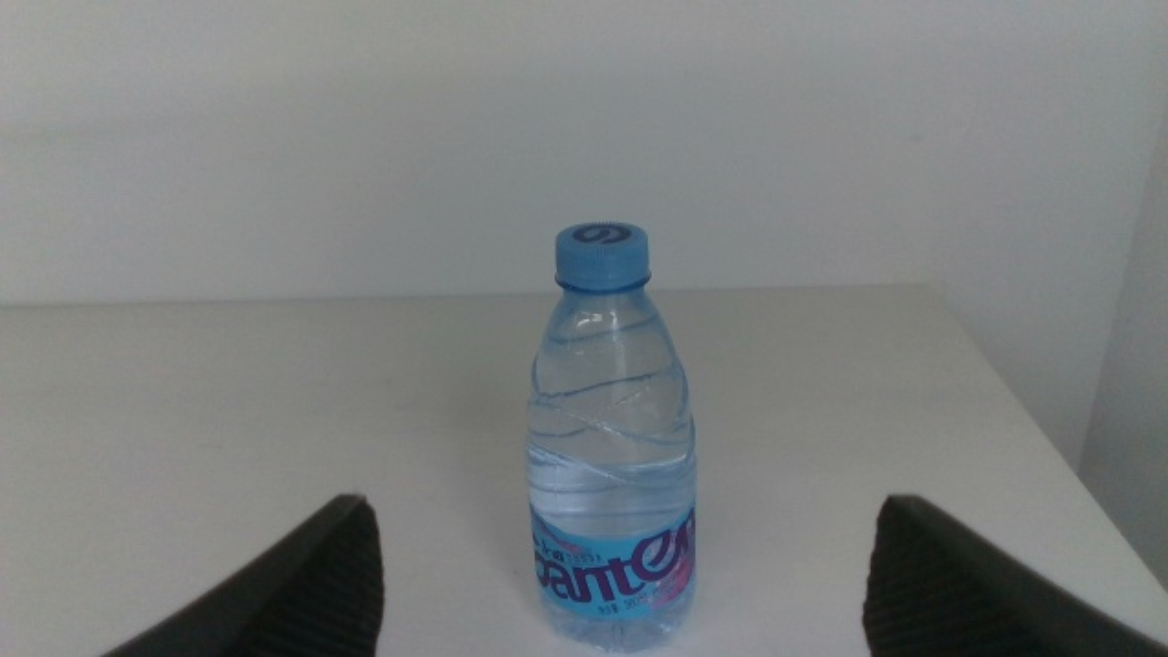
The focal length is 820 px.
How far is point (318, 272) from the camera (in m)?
0.650
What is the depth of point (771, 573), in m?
0.354
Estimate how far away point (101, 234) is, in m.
0.649
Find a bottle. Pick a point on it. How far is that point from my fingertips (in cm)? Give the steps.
Where the fingertips would meet: at (629, 548), depth ≈ 11.9 cm
Bottle: at (610, 426), depth ≈ 27.1 cm
Forward = object depth − fingertip depth = 27.1 − 11.9 = 15.2 cm
Right of the fingertips ≈ 0.2 cm
Down from the fingertips ≈ 0.1 cm
Distance = √(forward² + right² + down²) = √(15.2² + 0.2² + 0.1²) = 15.2 cm
